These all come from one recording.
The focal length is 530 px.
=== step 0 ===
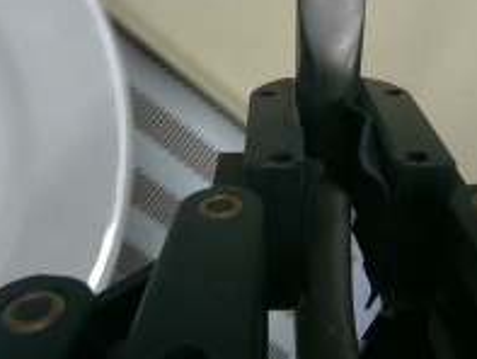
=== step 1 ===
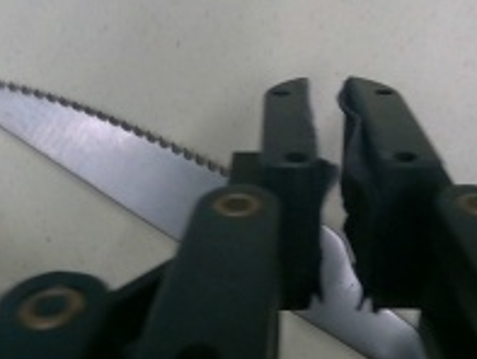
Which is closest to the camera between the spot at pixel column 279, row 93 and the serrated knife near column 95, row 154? the spot at pixel column 279, row 93
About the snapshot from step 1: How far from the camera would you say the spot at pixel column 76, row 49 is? ~125mm
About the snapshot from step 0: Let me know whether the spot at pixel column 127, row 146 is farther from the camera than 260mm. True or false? false
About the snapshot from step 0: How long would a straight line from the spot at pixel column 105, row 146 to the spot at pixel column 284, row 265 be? ~94mm
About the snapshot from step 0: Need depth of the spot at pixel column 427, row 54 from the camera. ~210mm
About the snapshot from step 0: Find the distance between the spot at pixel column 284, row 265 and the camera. ~84mm
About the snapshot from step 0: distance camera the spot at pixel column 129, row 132 ~162mm
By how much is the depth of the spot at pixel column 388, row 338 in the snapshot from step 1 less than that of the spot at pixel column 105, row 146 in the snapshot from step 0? 56mm
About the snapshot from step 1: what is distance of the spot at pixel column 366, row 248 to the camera ~81mm
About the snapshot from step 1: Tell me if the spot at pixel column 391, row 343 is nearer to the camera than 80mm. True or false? false
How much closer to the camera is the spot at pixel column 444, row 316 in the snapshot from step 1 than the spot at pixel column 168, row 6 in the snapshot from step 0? 119mm
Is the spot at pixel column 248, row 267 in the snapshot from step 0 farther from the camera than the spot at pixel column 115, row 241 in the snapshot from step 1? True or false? false
